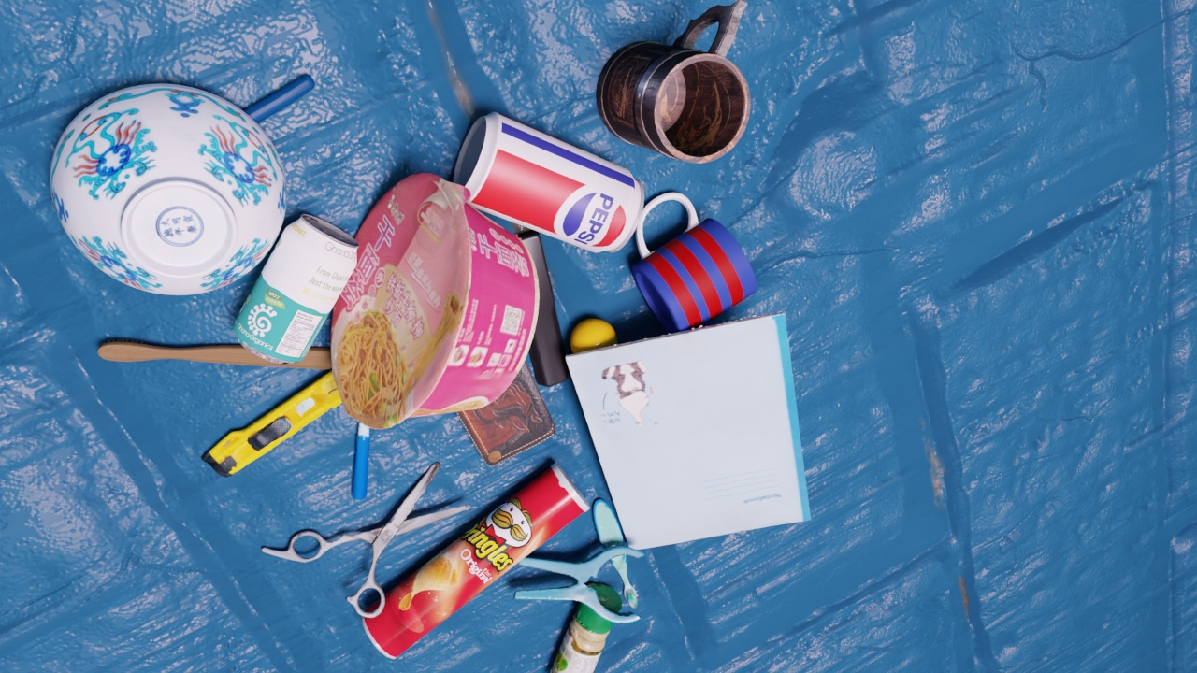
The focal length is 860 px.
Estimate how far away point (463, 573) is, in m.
0.733
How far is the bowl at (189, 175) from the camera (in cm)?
55.5
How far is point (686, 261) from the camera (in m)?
0.679
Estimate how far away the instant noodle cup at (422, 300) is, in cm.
61.2
